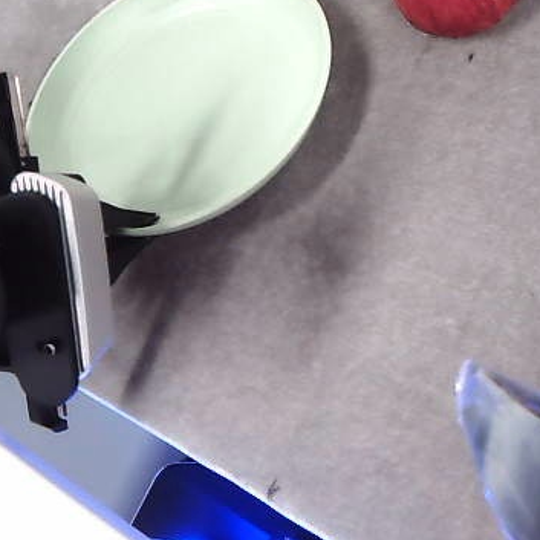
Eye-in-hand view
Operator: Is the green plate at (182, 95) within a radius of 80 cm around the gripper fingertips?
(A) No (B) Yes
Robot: B
